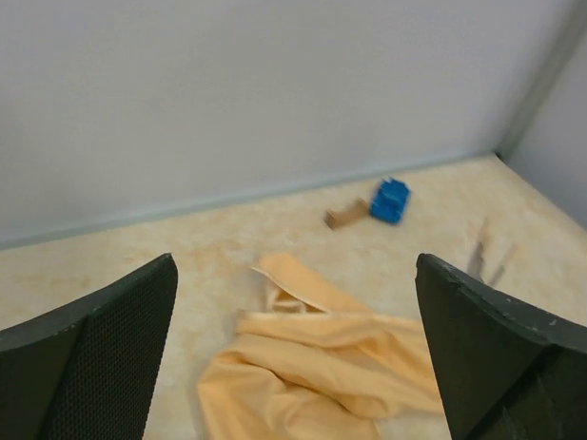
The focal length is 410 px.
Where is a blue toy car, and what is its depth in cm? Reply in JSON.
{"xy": [391, 197], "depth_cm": 70.5}
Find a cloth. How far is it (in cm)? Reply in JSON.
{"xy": [321, 369], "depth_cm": 43.6}
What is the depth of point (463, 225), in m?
0.726
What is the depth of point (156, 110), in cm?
54.6
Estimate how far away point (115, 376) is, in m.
0.099
